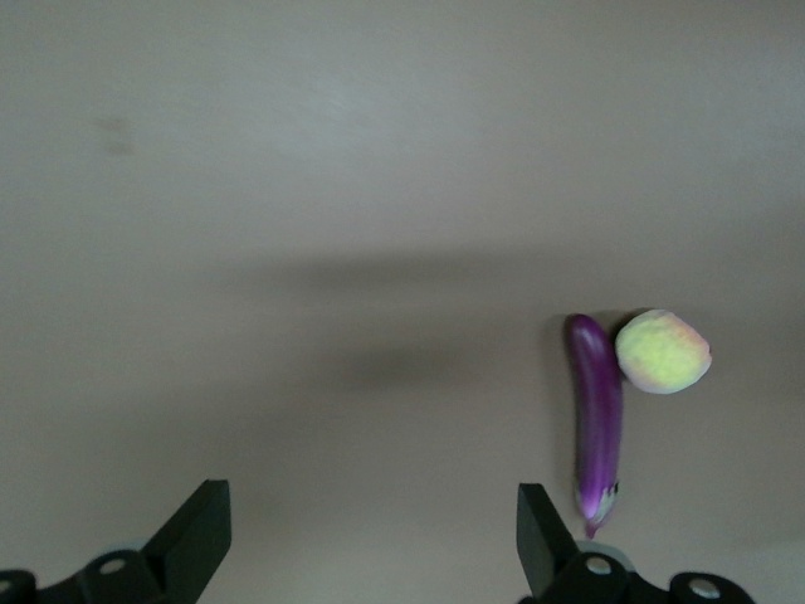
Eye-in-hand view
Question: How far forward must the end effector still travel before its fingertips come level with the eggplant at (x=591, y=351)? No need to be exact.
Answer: 0.28 m.

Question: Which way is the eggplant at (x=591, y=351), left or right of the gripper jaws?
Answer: Right.

